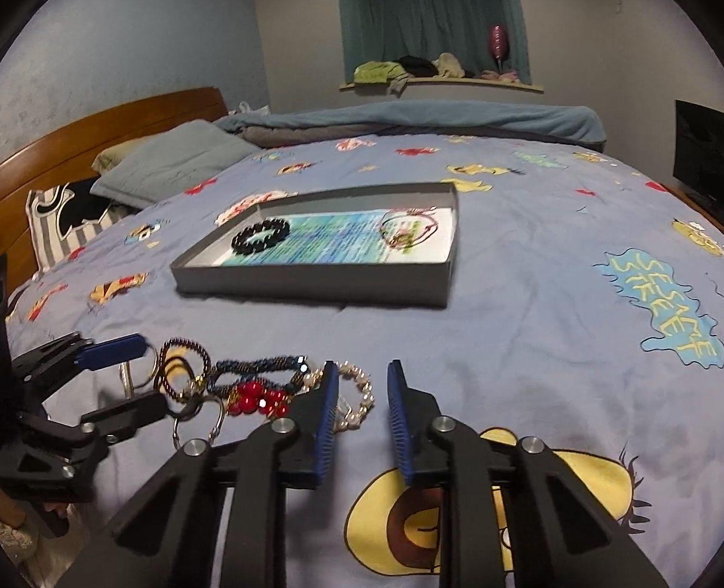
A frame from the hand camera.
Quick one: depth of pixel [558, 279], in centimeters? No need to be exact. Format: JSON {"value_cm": 20}
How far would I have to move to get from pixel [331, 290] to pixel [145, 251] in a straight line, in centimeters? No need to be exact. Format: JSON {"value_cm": 45}
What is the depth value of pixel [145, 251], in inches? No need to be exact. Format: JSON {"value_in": 17}
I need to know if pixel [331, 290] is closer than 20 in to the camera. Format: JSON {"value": true}
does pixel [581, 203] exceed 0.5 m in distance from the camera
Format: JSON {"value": false}
